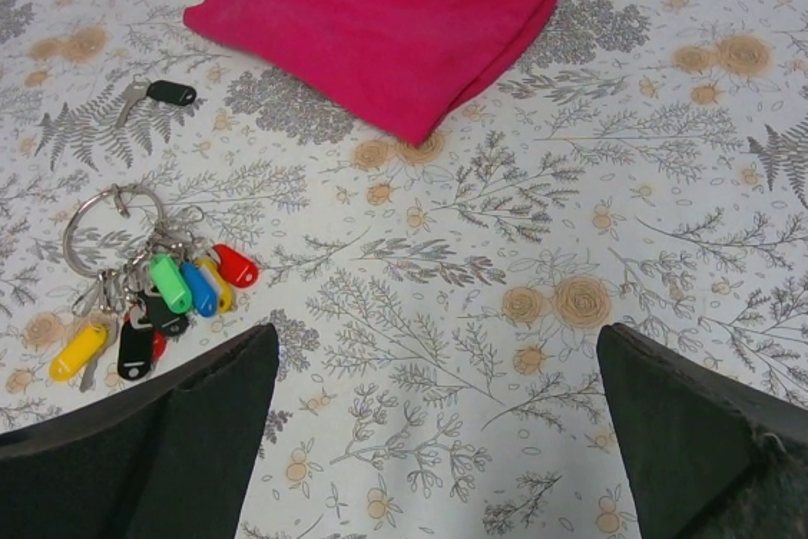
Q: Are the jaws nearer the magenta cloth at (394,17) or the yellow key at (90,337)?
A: The yellow key
